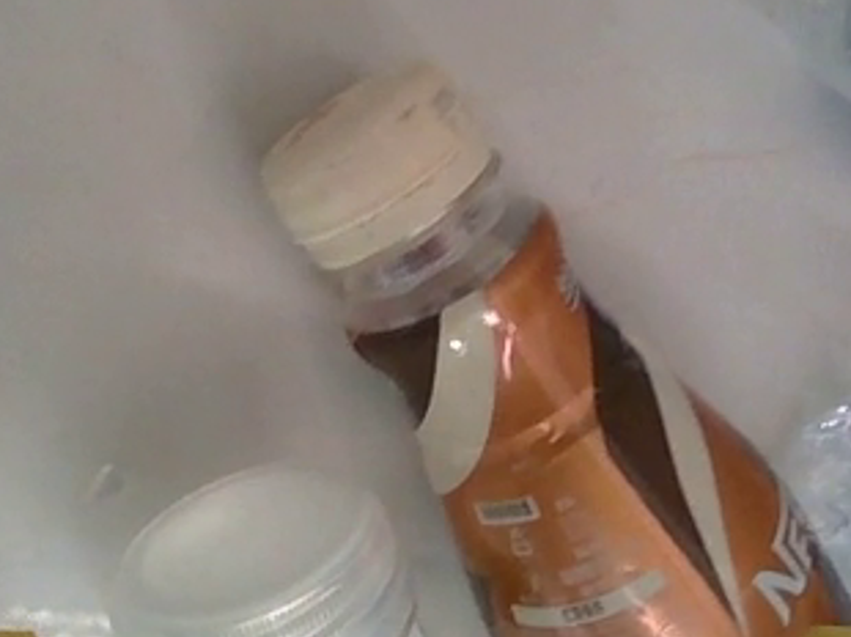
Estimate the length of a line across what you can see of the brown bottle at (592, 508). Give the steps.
Actual size ~ 4.8 cm
Opposite edges: (477, 592), (717, 418)
Size in the image = sqrt((717 - 477)**2 + (592 - 418)**2) = 296 px
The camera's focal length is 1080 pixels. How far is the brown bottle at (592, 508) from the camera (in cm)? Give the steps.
Distance from the camera = focal length * actual size / size in the image = 1080 * 4.8 / 296 = 17.5 cm
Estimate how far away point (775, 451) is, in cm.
24.4
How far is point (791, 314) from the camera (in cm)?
23.9
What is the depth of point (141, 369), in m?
0.169
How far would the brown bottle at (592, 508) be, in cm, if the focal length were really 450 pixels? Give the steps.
Distance from the camera = focal length * actual size / size in the image = 450 * 4.8 / 296 = 7.3 cm
